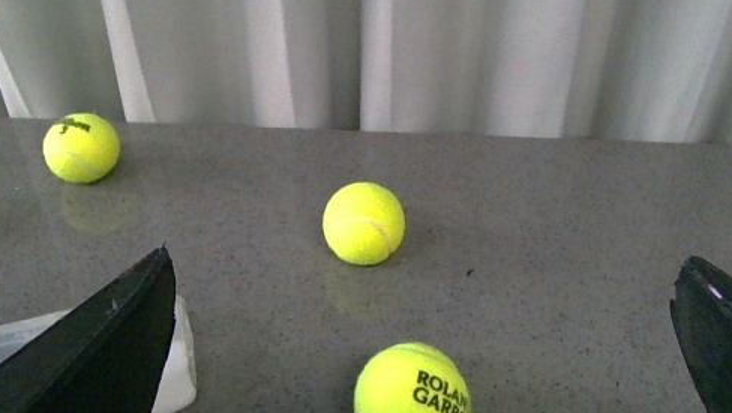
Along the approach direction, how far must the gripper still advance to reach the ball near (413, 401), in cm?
13.1
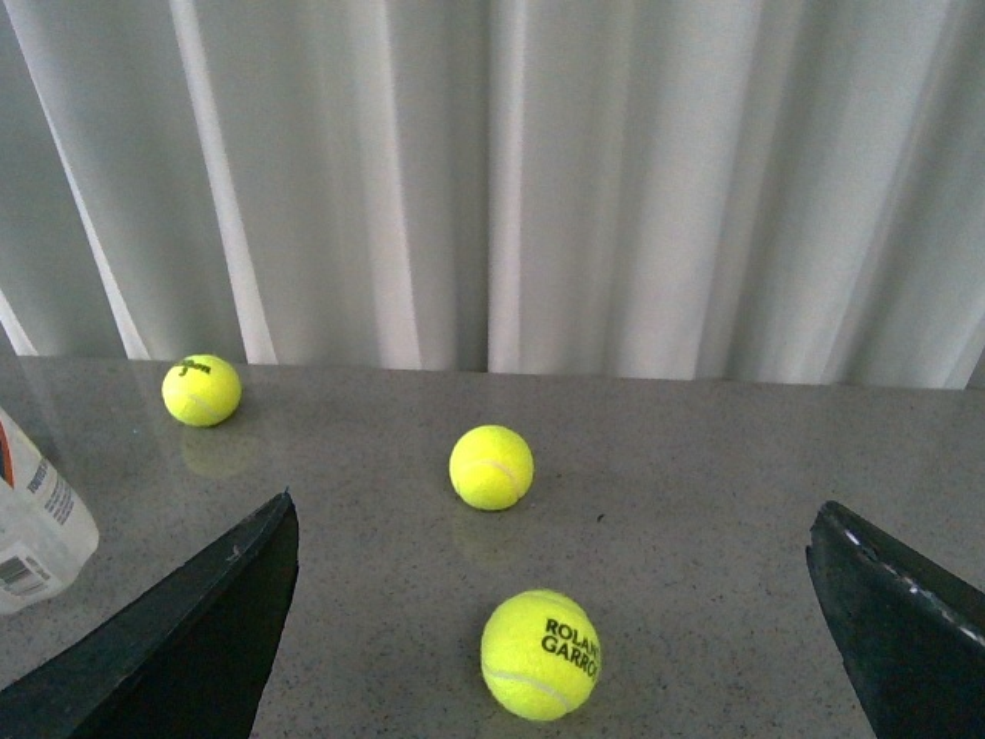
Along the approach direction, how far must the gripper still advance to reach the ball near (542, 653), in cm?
12.8
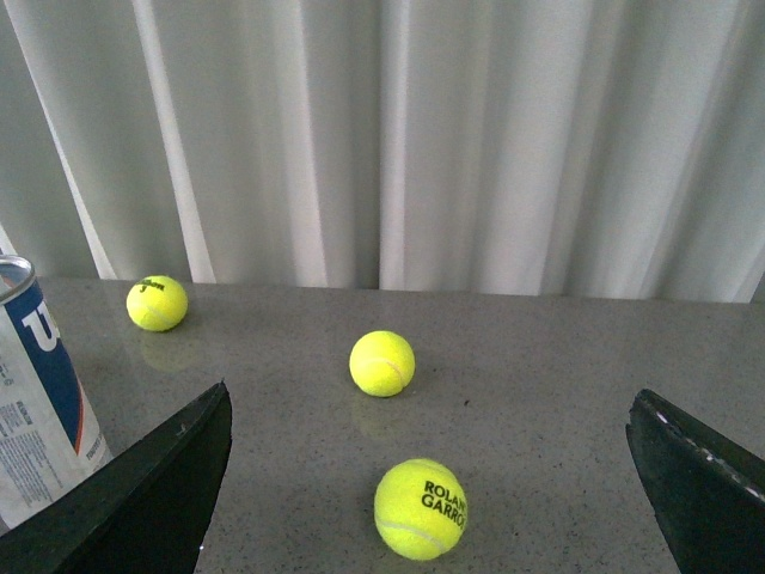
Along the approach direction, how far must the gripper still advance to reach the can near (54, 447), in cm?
13.3
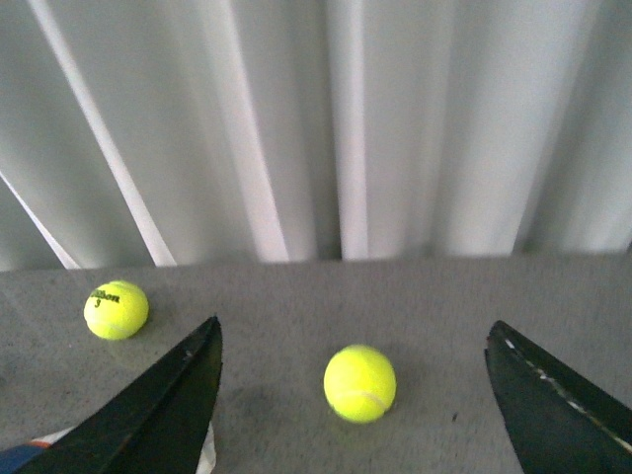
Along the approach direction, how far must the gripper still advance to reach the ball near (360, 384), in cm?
16.3
